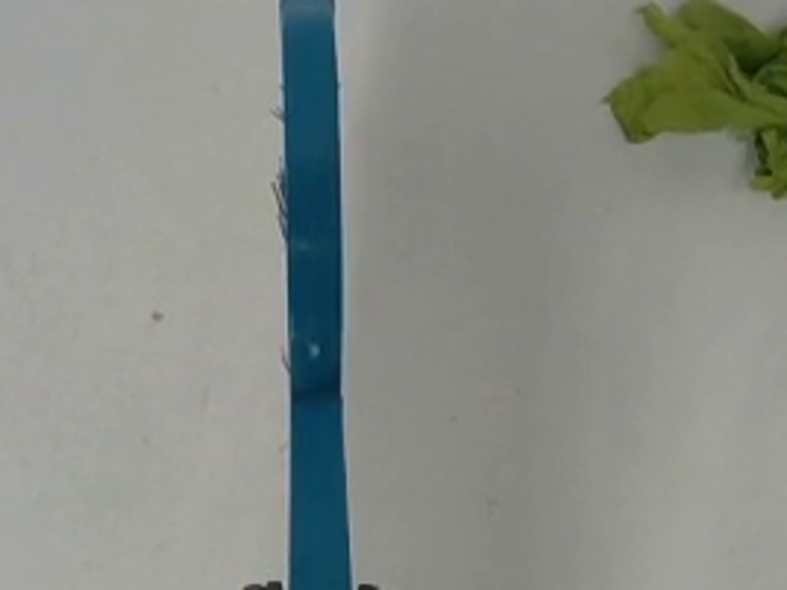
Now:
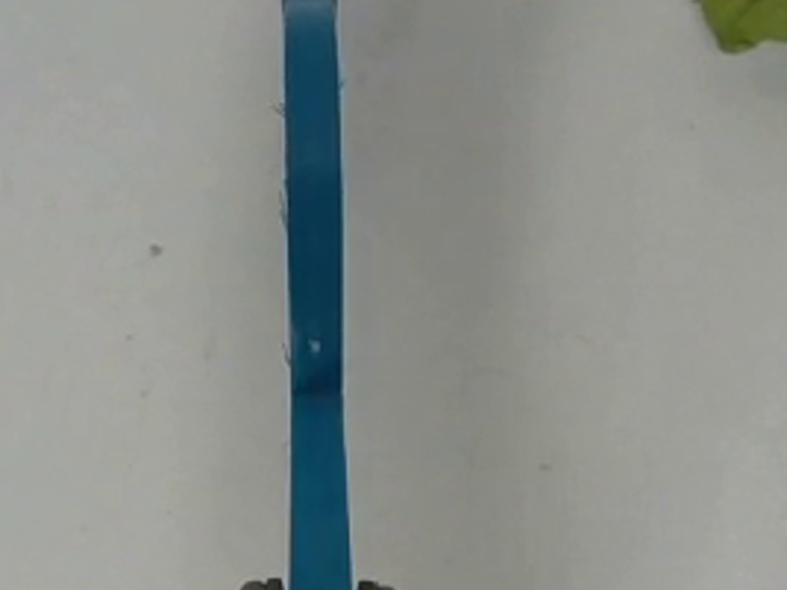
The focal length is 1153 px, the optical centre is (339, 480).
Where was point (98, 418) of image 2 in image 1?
[104, 462]
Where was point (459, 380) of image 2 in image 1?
[414, 425]
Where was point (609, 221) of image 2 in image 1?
[541, 287]
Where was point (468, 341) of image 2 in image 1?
[422, 392]
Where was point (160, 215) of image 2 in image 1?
[161, 286]
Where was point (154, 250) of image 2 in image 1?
[156, 316]
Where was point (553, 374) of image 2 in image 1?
[495, 419]
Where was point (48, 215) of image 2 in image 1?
[67, 287]
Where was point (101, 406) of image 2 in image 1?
[107, 452]
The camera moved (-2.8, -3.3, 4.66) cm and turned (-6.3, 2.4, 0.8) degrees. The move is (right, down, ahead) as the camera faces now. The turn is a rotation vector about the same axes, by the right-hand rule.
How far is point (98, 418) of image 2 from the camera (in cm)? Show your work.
In image 1: (104, 462)
Lens distortion: small
Corrected for the turn = (104, 462) rotated by (6.3, -2.4, -0.8) degrees = (50, 337)
Parallax in y = 337 - 418 = -81 px
Pixels from centre = 337 - 480 = -143 px
Depth = (focal length * move down - pixels from centre * move ahead) / parallax = (1153 * (-3.3) - (-143) * 4.66) / (-81) = (-3804.9 - (-666.38)) / (-81) = -3138.52 / (-81) = 38.7 cm
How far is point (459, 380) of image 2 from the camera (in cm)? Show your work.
In image 1: (414, 425)
Lens distortion: small
Corrected for the turn = (414, 425) rotated by (6.3, -2.4, -0.8) degrees = (364, 296)
Parallax in x = 364 - 459 = -95 px
Pixels from centre = 364 - 339 = 25 px
Depth = (focal length * move right - pixels from centre * move ahead) / parallax = (1153 * (-2.8) - 25 * 4.66) / (-95) = (-3228.4 - 116.5) / (-95) = -3344.9 / (-95) = 35.2 cm
